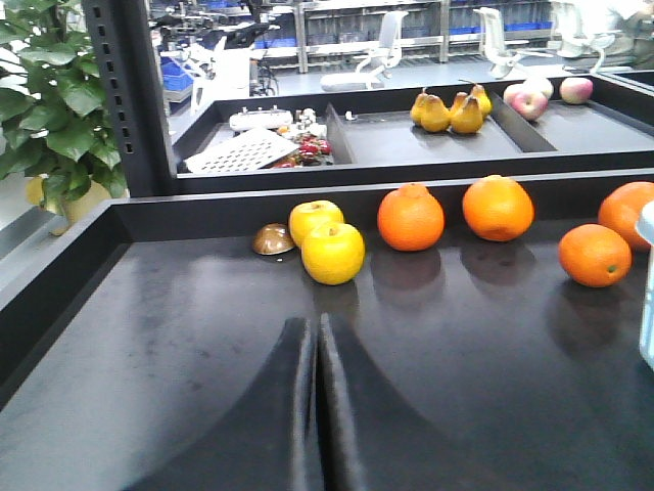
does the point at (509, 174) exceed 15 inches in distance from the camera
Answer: yes
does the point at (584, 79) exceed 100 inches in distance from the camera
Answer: no
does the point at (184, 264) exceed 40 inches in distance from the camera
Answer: no
